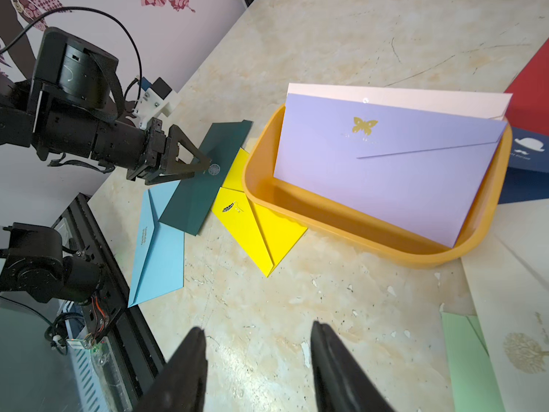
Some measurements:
(1) What is the separation between the fingertips and the orange storage box at (366, 225)?
Solution: 22.7 centimeters
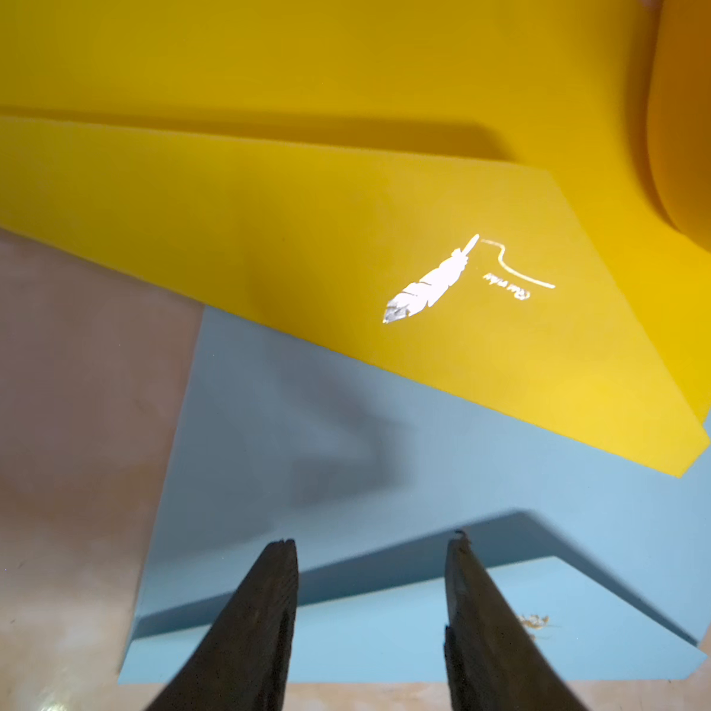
(2) What is the separation between the fingertips and the yellow envelope at (446, 92)?
Solution: 10.8 centimeters
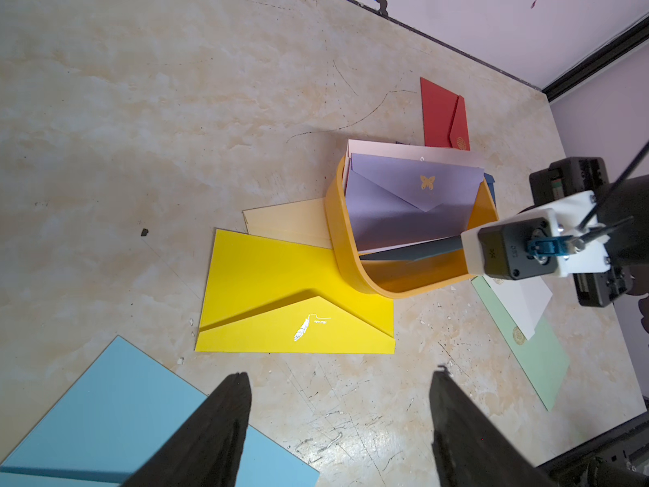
(3) What is the separation between the fingertips and the yellow envelope at (280, 302)?
Solution: 20.5 centimeters
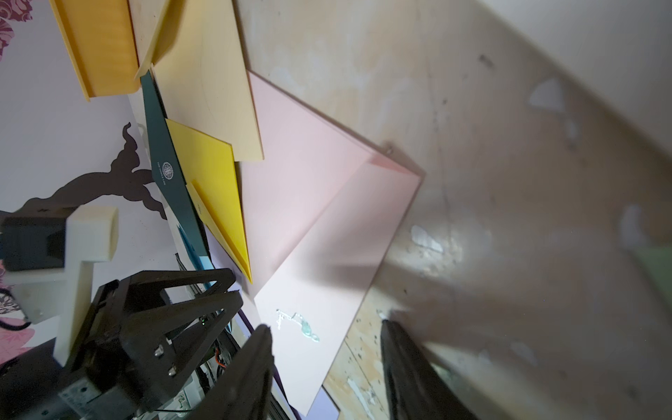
(4) What is the separation between the fingertips and the pink envelope at (327, 196)?
Solution: 5.4 centimeters
